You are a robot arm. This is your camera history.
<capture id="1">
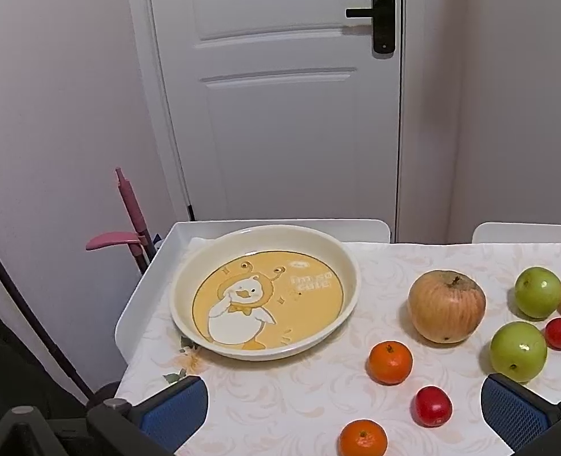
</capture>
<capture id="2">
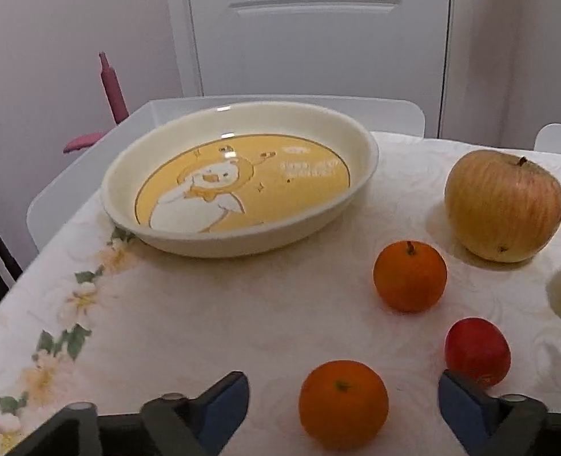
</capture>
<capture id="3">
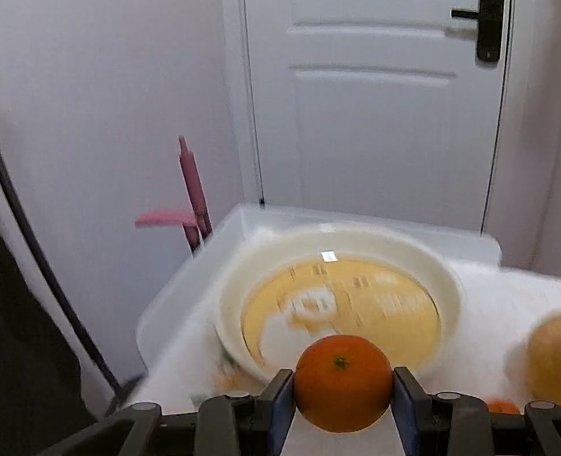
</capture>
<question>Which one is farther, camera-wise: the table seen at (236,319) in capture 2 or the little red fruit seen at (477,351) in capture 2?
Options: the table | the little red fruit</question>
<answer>the table</answer>
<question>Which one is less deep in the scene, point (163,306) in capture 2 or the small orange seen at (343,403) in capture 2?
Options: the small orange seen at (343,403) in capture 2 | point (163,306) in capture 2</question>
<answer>the small orange seen at (343,403) in capture 2</answer>
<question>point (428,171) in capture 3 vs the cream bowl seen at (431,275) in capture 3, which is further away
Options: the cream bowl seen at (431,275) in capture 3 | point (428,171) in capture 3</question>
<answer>point (428,171) in capture 3</answer>
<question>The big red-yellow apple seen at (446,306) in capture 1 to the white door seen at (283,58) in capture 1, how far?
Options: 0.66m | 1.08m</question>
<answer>1.08m</answer>
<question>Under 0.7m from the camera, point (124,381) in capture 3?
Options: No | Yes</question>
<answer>No</answer>
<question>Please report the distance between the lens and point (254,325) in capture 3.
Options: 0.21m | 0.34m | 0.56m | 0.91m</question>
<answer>0.34m</answer>
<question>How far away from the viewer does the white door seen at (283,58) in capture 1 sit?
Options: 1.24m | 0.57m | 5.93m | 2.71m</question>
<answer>1.24m</answer>
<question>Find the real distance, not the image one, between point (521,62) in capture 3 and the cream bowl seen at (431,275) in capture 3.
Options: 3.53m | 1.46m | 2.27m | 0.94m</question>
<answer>0.94m</answer>
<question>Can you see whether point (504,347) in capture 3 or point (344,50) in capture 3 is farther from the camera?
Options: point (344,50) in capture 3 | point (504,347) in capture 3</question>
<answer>point (344,50) in capture 3</answer>
